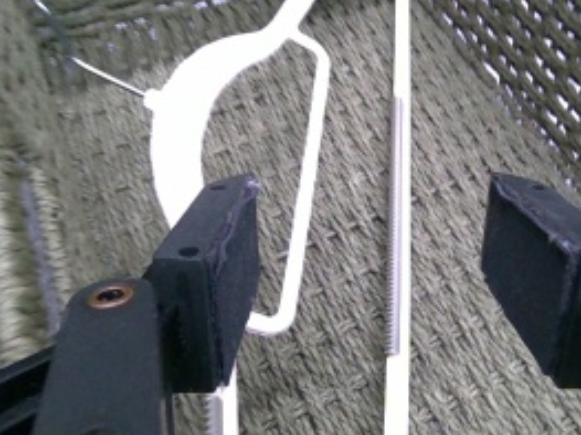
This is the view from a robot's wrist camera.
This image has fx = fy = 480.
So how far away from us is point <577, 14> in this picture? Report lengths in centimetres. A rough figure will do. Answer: 22 cm
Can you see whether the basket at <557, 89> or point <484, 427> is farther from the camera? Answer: the basket at <557, 89>
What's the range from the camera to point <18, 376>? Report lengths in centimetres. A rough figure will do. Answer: 7 cm
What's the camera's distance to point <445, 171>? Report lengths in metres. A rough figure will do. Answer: 0.26 m
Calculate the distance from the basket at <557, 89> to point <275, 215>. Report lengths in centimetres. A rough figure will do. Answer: 17 cm
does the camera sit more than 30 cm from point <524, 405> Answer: no
